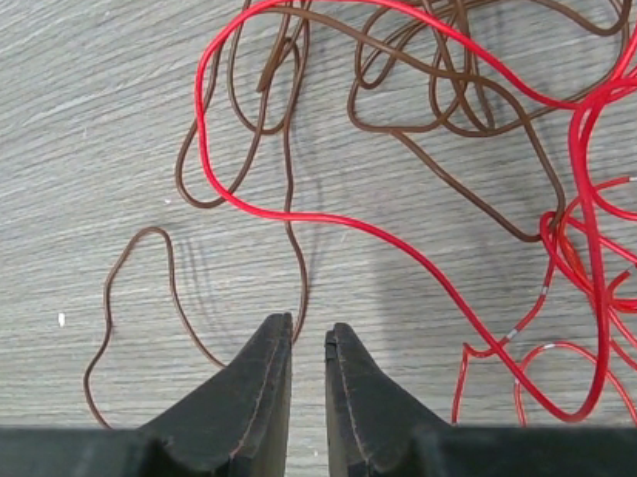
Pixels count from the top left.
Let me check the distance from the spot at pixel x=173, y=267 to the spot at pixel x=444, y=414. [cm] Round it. 11
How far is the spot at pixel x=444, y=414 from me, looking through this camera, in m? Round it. 0.19
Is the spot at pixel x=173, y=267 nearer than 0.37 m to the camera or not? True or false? true
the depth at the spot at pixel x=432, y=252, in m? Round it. 0.19
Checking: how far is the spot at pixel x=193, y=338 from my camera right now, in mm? 223
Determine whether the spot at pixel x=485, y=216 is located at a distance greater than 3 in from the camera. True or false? true
